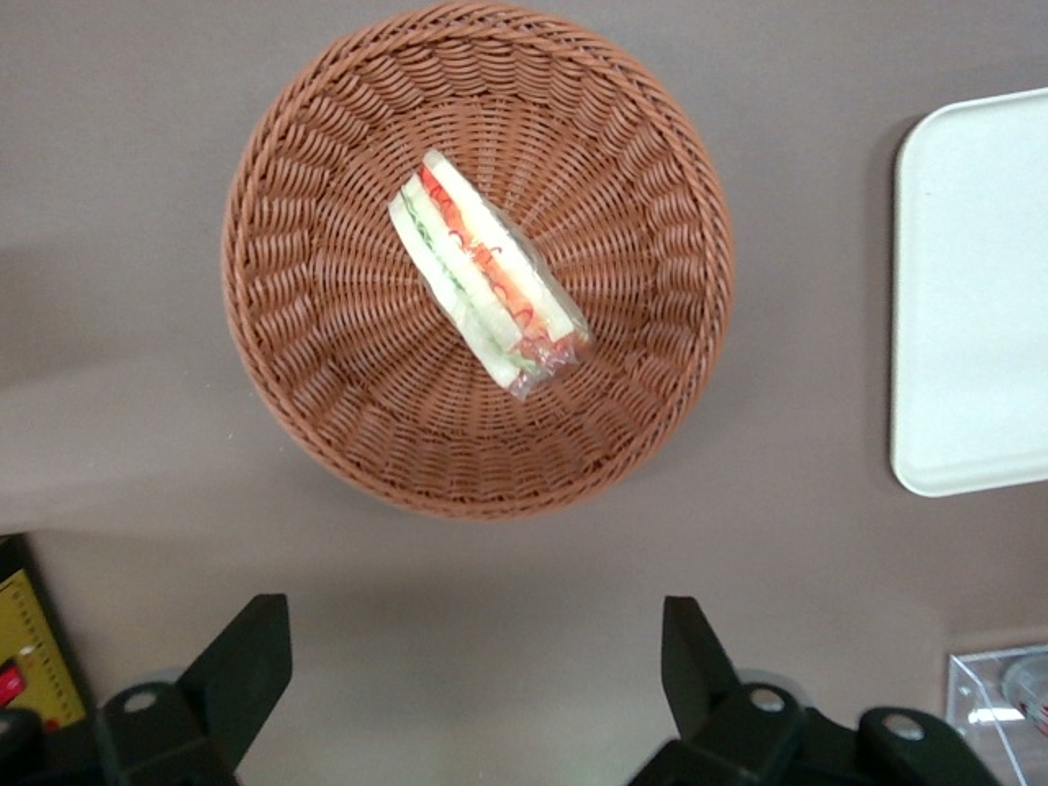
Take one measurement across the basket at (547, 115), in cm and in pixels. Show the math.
True size ~ 28.6 cm
Edges: (223, 261), (731, 261)
Size in the image = 731 - 223 = 508 px
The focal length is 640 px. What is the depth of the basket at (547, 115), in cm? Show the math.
Depth = focal length * true size / size in the image = 640 * 28.6 / 508 = 36.0 cm
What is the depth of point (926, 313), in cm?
42.9
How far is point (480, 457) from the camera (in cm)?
43.0
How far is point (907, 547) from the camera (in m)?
0.485
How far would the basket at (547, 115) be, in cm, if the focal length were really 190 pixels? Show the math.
Depth = focal length * true size / size in the image = 190 * 28.6 / 508 = 10.7 cm
